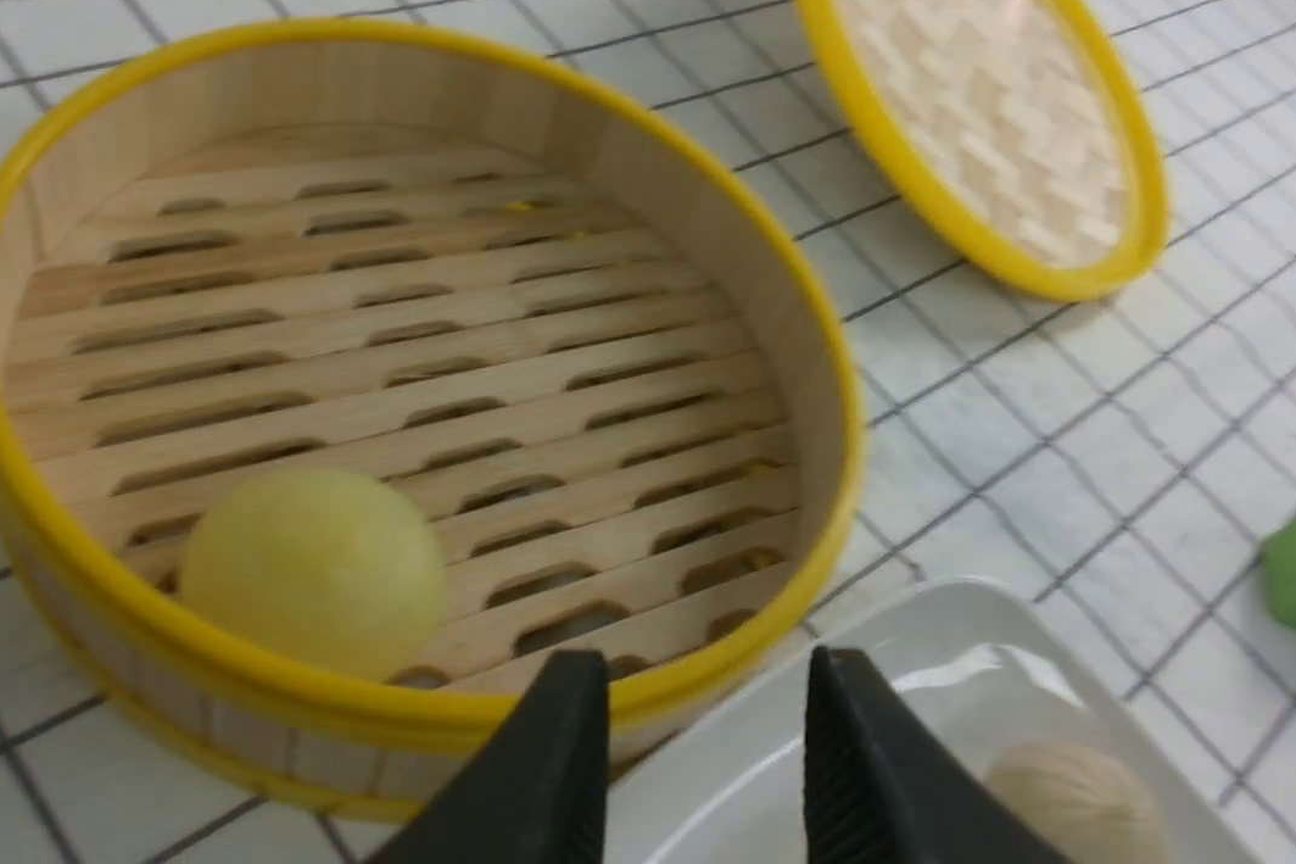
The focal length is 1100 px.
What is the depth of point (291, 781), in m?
0.239
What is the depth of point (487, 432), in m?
0.280
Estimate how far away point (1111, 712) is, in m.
0.321
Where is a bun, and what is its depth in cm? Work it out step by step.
Location: (309, 570)
Edges: (193, 529), (444, 601)
Size in the image = √((444 − 193)² + (601 − 529)²) = 261 px
Actual size ≈ 5.5 cm
Depth = focal length × actual size ÷ size in the image = 1100 × 5.5 ÷ 261 = 23.2 cm
